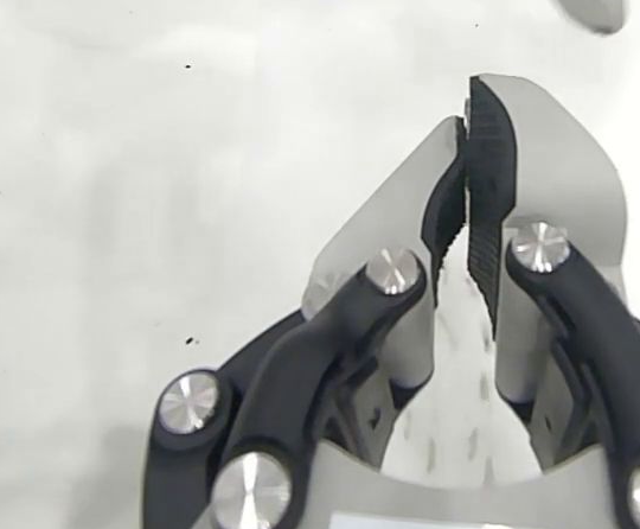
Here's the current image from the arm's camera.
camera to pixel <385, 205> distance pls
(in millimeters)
99mm

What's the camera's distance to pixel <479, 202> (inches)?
4.1in

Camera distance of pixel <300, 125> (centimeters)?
20.0cm

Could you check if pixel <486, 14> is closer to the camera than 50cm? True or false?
true

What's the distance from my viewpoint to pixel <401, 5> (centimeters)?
21.0cm

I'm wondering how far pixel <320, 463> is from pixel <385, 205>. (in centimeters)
4.3cm

